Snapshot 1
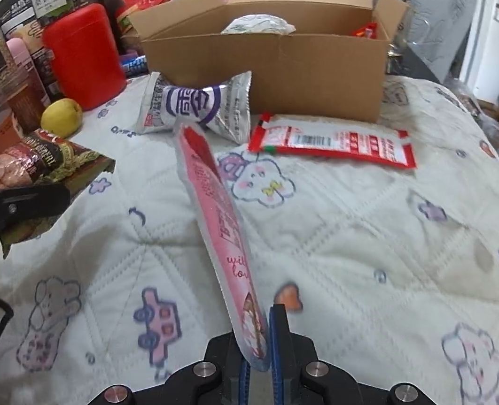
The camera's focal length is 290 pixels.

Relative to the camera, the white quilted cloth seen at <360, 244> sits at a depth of 16.3 cm.
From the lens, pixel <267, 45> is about 21.4 cm away.
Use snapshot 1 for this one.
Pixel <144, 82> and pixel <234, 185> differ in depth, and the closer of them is pixel <234, 185>.
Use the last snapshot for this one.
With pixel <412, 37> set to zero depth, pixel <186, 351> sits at -26.1 cm.
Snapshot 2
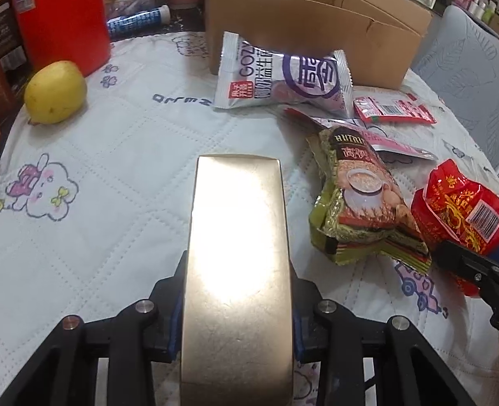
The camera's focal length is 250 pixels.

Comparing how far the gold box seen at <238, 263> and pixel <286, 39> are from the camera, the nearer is the gold box seen at <238, 263>.
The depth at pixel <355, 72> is 22.6 cm.
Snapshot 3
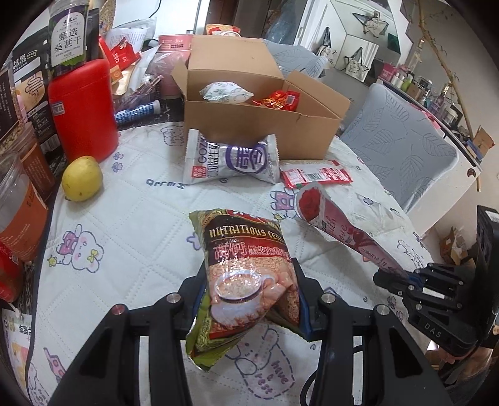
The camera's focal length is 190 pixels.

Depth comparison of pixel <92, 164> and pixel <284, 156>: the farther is pixel <284, 156>.
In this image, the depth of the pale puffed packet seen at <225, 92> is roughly 28.7 cm.
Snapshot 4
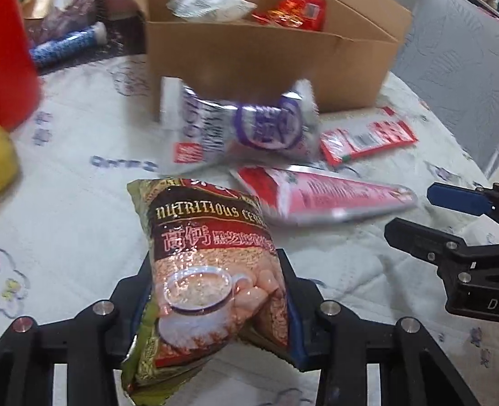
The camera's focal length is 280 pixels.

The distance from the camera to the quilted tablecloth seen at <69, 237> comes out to 14.9 cm.
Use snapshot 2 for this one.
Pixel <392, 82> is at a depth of 24.1 cm.
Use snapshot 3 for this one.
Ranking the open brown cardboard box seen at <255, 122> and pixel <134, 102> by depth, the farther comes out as pixel <134, 102>.
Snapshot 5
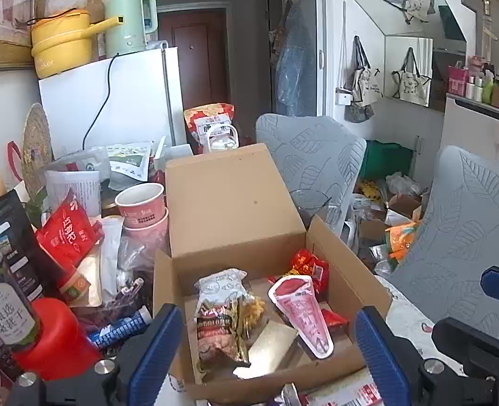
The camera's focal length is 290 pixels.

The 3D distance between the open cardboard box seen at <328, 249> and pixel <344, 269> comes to 4.7 cm.
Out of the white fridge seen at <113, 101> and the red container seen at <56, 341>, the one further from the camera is the white fridge.
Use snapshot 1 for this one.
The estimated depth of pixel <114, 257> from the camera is 17.9 cm.
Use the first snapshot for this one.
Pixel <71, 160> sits 14.8 cm from the camera.
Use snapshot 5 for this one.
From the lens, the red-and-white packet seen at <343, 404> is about 27.1 cm away.
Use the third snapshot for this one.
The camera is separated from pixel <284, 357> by 12.6 cm.
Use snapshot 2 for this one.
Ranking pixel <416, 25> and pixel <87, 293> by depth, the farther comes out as pixel <416, 25>.
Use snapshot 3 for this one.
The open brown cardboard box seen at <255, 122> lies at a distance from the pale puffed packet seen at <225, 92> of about 13.0 cm.
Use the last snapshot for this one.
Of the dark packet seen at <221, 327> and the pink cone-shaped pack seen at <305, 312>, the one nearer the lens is the dark packet.
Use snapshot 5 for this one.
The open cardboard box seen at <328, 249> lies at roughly 41.6 cm from the camera.
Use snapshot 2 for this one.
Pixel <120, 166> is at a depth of 15.0 cm.
